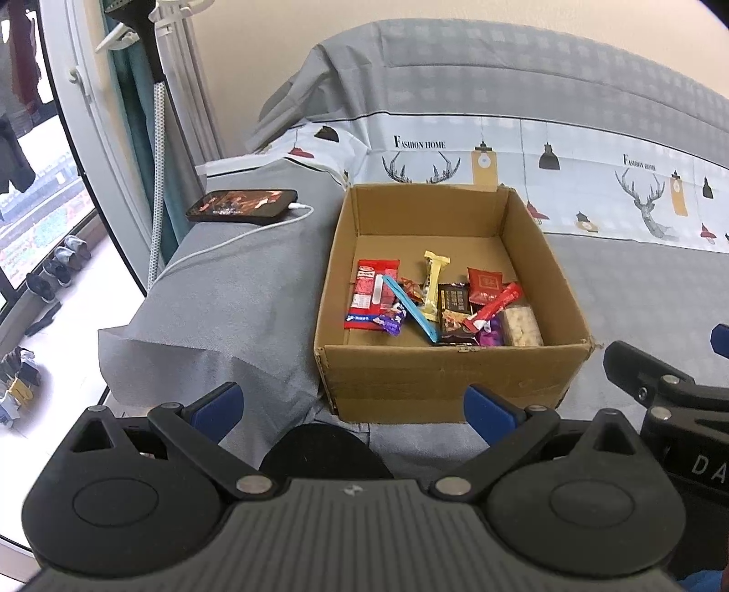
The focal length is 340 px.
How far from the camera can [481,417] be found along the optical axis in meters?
0.121

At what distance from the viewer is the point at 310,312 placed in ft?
1.262

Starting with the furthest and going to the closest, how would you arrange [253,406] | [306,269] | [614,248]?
[614,248] → [306,269] → [253,406]

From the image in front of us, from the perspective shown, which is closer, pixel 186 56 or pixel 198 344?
pixel 198 344

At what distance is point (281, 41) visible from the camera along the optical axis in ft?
2.421

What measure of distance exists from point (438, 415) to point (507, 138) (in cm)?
64.3

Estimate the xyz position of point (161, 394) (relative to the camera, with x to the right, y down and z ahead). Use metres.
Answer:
(-0.210, 0.097, 0.314)

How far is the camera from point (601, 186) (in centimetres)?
63.3

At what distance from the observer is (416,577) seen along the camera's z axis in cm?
3.7

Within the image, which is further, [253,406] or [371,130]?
[371,130]

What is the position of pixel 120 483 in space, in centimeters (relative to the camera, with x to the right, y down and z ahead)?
(-4.8, 3.7, 4.9)

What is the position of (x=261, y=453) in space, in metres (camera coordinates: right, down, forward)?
(-0.104, 0.164, 0.337)

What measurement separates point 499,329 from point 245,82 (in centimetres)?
98.3

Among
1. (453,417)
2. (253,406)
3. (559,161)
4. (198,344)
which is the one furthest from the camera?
(559,161)

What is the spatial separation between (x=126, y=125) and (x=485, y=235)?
938 millimetres

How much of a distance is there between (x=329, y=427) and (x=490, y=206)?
0.430 m

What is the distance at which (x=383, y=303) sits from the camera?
1.520ft

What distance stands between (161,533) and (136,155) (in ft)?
3.290

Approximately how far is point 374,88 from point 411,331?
0.556m

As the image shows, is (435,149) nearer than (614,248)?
No

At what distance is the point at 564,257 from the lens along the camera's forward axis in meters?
0.555

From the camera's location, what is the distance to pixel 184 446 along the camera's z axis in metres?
0.069

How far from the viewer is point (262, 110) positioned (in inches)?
35.27
